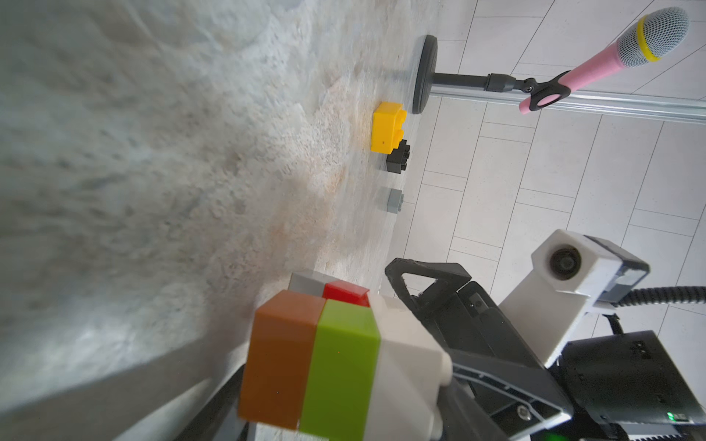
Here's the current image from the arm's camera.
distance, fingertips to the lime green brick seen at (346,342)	4cm
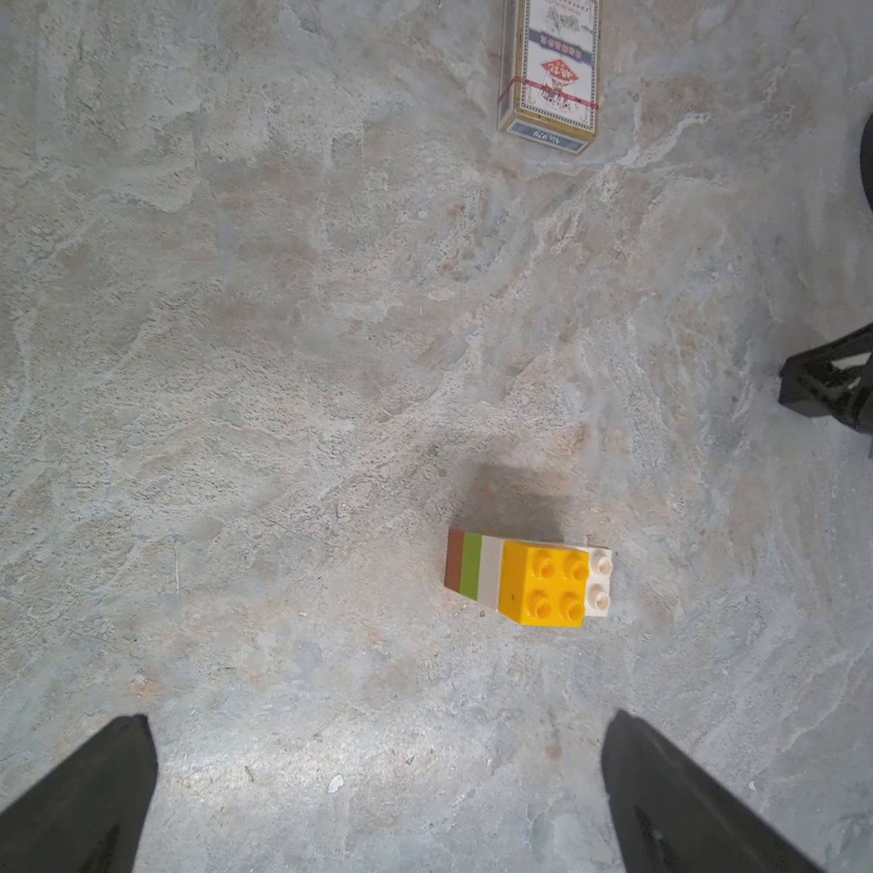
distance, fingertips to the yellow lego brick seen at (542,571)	13cm
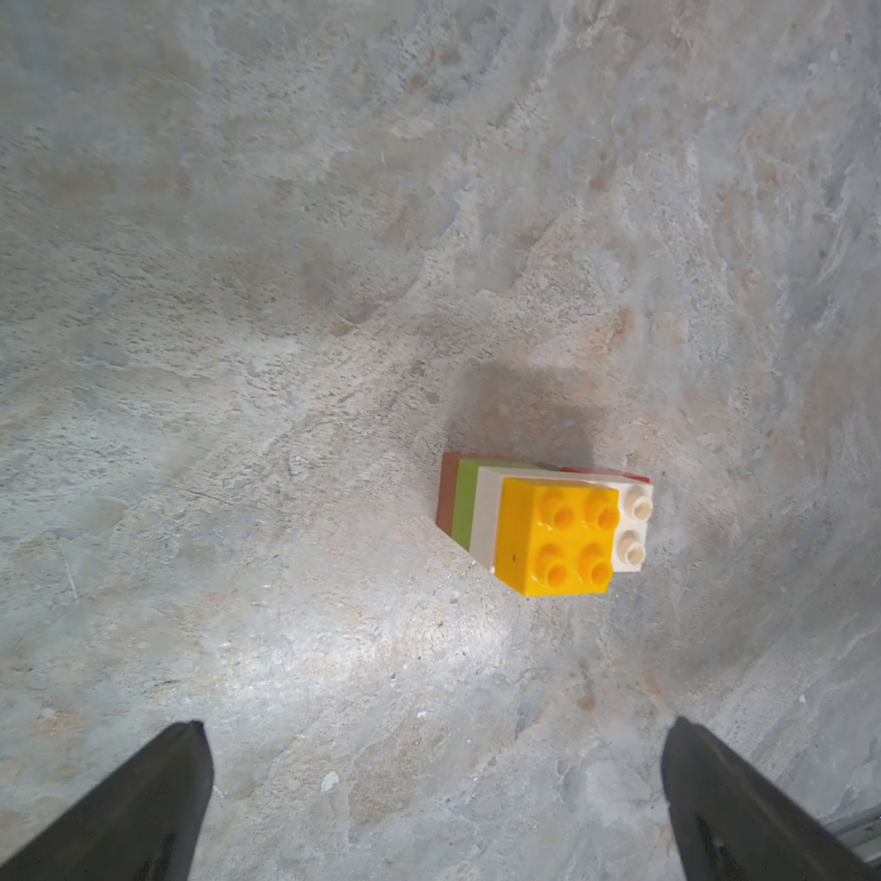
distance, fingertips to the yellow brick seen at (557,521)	7cm
